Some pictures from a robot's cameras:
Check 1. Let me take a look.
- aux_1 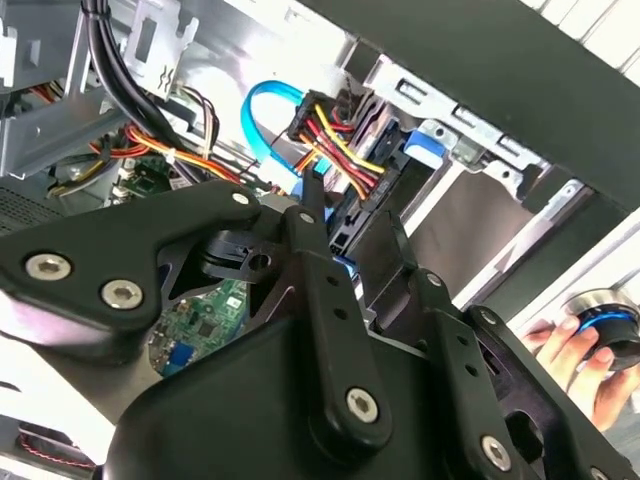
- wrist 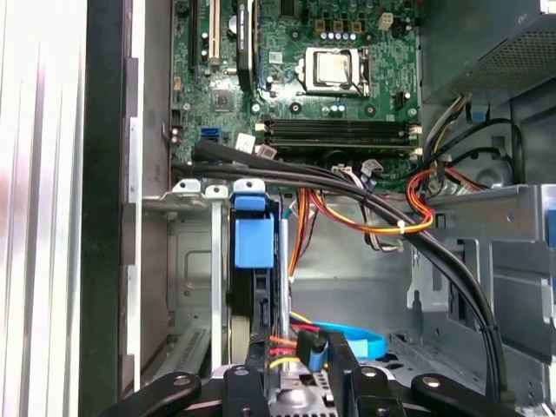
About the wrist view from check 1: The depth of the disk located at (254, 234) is 18.8 cm.
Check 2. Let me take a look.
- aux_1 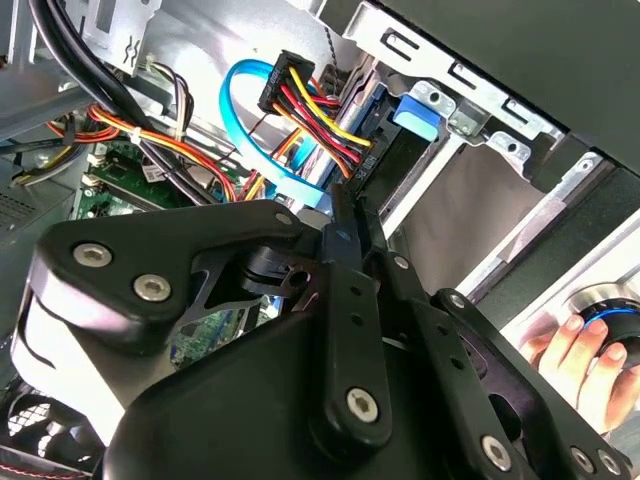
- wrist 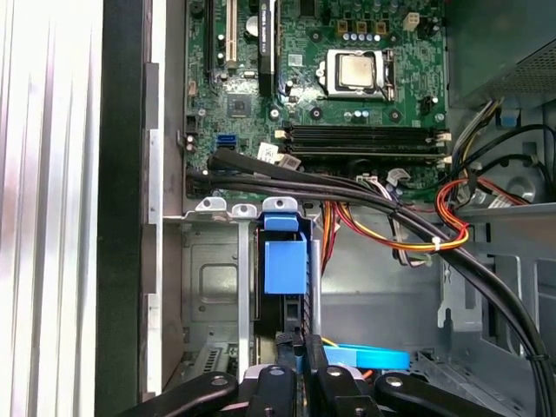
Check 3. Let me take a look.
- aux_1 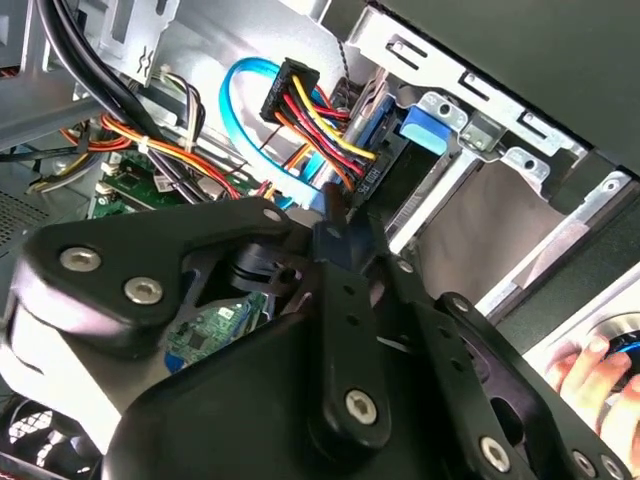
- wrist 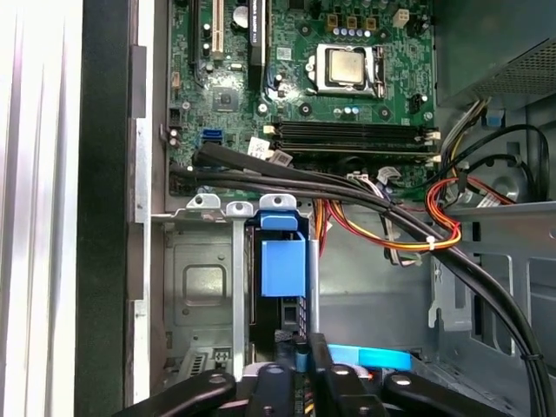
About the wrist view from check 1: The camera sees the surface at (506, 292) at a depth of 23.2 cm.
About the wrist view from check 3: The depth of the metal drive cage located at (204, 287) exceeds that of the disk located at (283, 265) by 14.6 cm.
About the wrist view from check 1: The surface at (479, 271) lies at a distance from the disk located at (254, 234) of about 17.7 cm.
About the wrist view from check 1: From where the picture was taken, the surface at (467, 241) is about 27.9 cm away.
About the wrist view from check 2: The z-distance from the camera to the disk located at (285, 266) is 17.1 cm.
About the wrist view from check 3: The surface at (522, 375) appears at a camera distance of 22.7 cm.
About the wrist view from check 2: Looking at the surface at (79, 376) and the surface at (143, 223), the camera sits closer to the surface at (143, 223).
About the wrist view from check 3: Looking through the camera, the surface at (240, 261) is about 16.1 cm away.
